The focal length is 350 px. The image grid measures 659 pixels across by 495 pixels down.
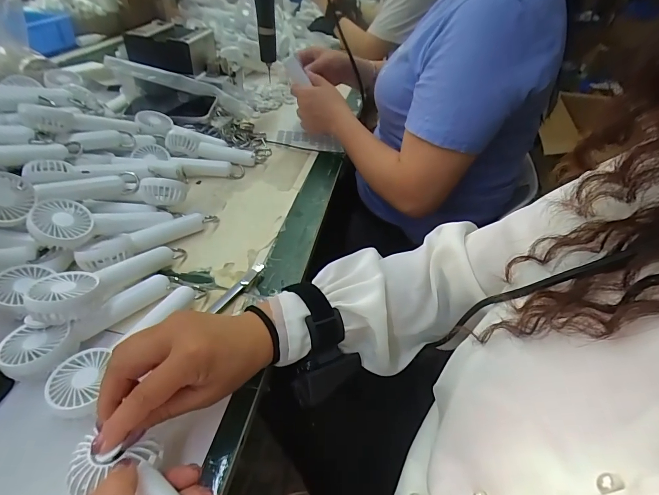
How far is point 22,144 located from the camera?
449mm

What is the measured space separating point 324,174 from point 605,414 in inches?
20.17

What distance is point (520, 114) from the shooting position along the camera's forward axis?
1.571ft

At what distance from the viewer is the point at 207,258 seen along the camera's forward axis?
1.451 feet

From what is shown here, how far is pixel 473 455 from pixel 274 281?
0.906 ft

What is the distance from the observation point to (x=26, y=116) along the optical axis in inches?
18.25

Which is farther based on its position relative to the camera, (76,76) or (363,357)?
(76,76)

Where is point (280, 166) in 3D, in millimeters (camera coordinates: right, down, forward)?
(-88, -145, 634)

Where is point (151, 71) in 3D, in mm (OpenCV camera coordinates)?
(-327, -322, 649)

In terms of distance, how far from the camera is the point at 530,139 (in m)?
0.559

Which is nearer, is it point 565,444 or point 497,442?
point 565,444

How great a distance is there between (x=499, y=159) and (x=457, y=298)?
0.315 m

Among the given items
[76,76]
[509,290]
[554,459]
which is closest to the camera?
[554,459]

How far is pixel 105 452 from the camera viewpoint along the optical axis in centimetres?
23.3

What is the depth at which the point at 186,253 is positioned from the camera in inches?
17.53

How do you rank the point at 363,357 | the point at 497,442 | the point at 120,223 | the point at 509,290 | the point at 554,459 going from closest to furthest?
1. the point at 554,459
2. the point at 497,442
3. the point at 509,290
4. the point at 363,357
5. the point at 120,223

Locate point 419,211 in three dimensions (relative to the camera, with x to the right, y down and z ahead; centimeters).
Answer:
(13.6, -5.5, 53.9)

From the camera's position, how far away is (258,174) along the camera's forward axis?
60.4 centimetres

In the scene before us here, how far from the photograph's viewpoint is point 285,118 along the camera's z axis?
0.806 metres

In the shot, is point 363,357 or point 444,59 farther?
point 444,59

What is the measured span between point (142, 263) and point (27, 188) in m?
0.156

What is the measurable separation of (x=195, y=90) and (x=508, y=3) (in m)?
0.537

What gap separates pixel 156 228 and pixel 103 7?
1135 millimetres
